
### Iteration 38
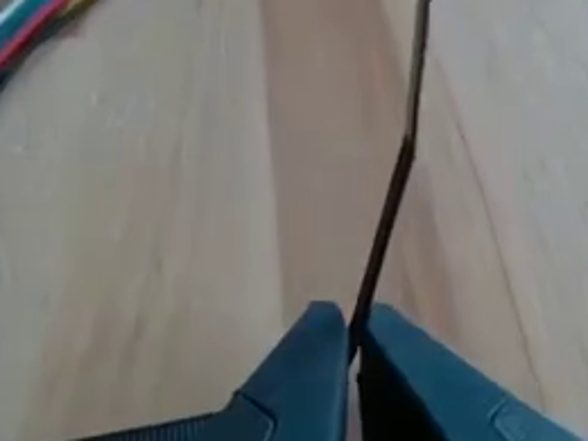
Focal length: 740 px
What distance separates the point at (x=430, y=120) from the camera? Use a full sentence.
The distance between the lens and the point at (x=430, y=120) is 15.0 cm.
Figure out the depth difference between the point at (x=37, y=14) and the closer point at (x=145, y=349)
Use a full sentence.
The camera's distance to the point at (x=37, y=14) is greater than its distance to the point at (x=145, y=349) by 6.5 cm.

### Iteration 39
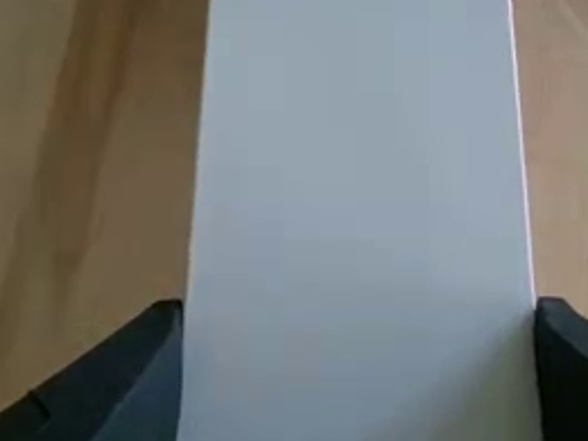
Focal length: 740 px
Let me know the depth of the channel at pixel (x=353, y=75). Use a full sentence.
The picture puts the channel at pixel (x=353, y=75) at a depth of 10.3 cm.
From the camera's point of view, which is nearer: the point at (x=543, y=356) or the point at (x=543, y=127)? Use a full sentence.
Depth-wise, of the point at (x=543, y=356) and the point at (x=543, y=127), the nearer is the point at (x=543, y=356).
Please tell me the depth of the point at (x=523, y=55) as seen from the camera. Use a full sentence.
From the lens, the point at (x=523, y=55) is about 17.5 cm away.
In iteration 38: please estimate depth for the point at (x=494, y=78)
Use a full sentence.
The z-distance from the camera to the point at (x=494, y=78) is 15.6 cm.
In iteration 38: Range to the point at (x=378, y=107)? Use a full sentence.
The camera's distance to the point at (x=378, y=107) comes out to 15.5 cm.
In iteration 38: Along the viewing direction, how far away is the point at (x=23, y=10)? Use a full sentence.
Relative to the camera, the point at (x=23, y=10) sits at a depth of 19.4 cm.
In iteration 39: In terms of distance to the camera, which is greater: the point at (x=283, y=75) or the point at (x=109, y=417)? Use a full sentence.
From the camera's viewpoint, the farther of the point at (x=283, y=75) and the point at (x=109, y=417) is the point at (x=283, y=75).
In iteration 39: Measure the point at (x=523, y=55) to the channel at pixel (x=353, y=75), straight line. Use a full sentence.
Between the point at (x=523, y=55) and the channel at pixel (x=353, y=75), the distance is 8.8 cm.
